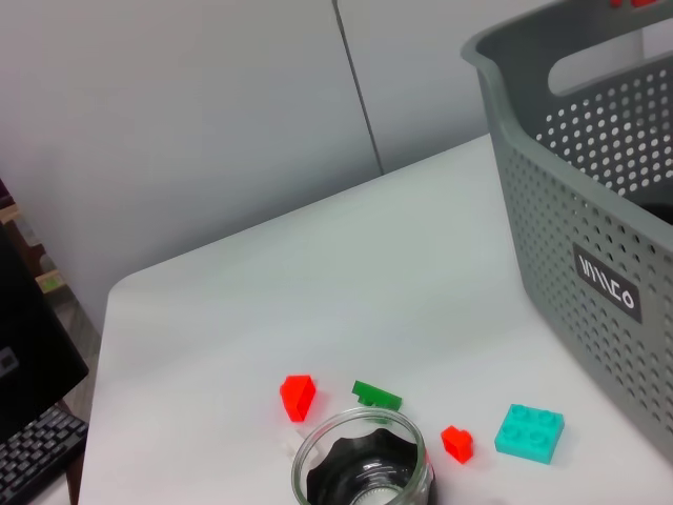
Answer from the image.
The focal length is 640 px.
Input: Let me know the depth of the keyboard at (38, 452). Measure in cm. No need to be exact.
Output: 80 cm.
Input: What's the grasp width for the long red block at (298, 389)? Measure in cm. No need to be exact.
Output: 2 cm.
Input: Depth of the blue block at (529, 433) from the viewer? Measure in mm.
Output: 373 mm.
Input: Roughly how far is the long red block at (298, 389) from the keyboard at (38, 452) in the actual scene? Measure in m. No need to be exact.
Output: 0.51 m.
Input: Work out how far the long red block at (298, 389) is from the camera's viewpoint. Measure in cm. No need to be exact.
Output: 46 cm.
